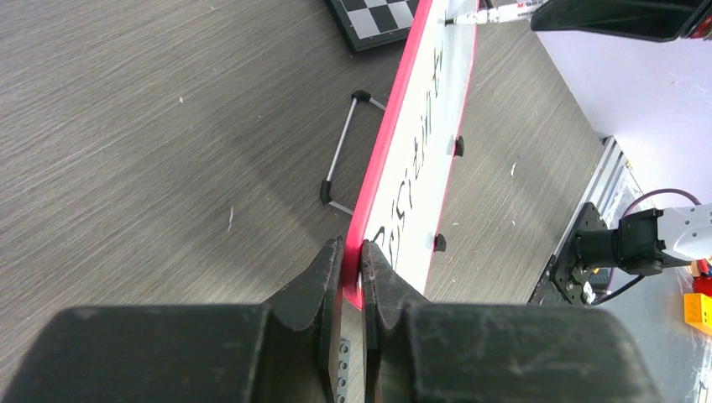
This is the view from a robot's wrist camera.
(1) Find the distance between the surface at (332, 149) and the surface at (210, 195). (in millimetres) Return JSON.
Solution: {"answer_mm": 146}
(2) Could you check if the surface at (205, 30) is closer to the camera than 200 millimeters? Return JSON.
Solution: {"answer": false}
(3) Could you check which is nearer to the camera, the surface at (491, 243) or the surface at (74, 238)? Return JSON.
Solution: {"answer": "surface at (74, 238)"}
